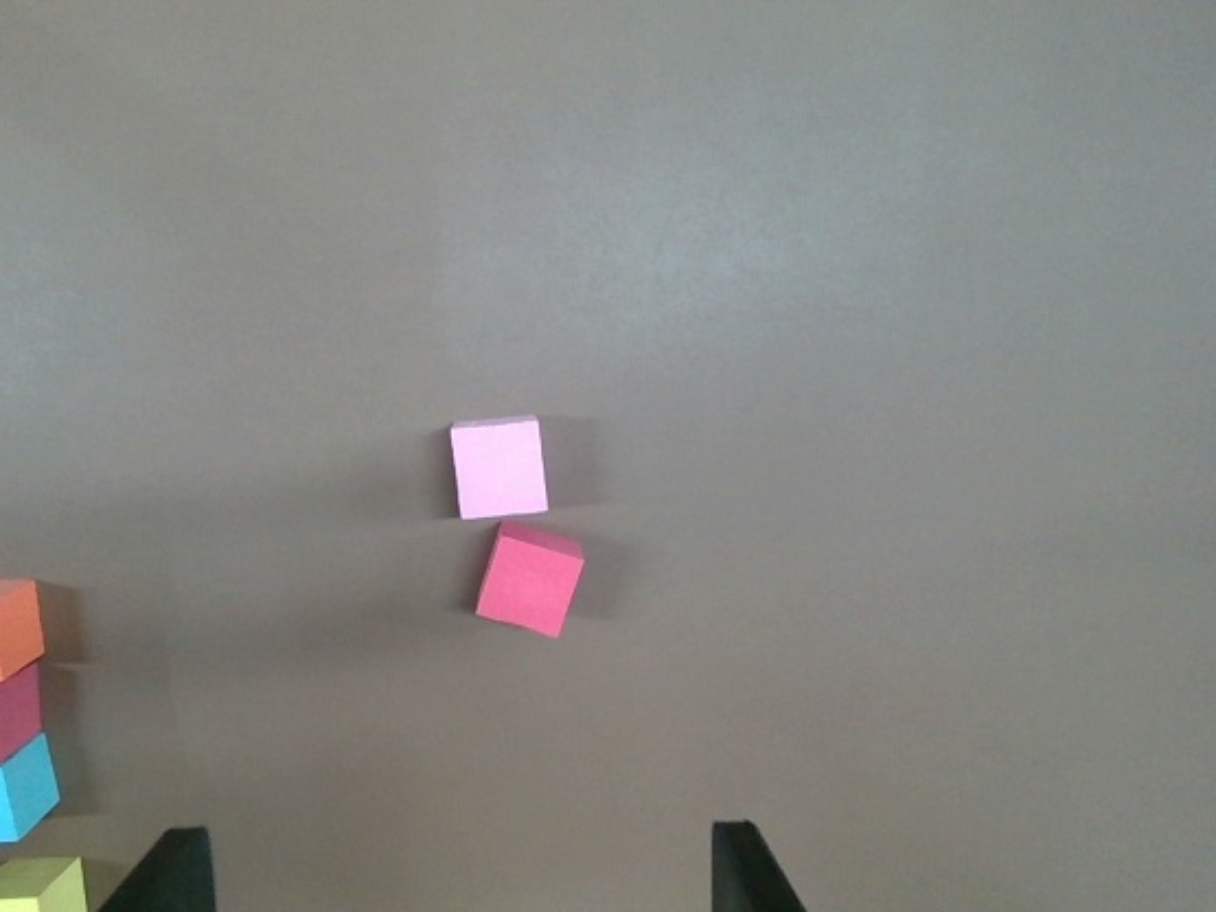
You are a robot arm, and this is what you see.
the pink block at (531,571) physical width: 0.060 m
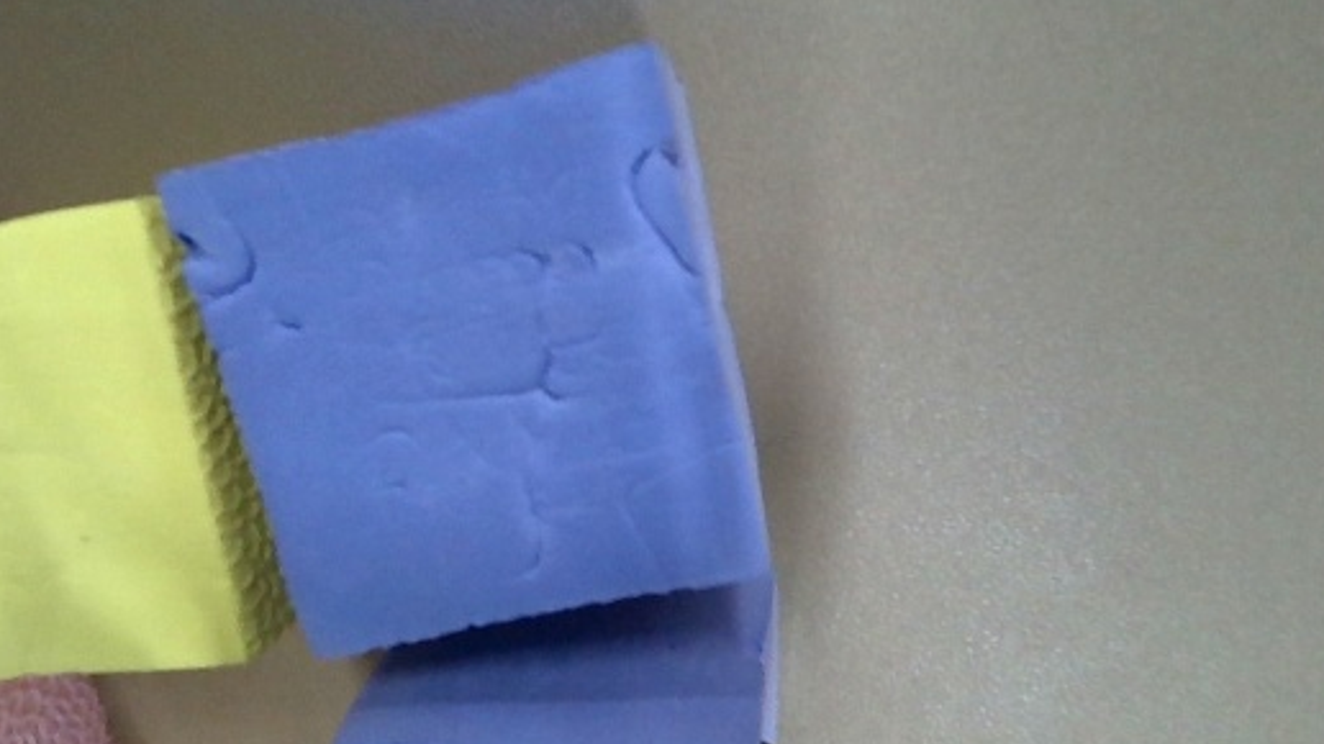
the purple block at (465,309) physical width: 0.058 m
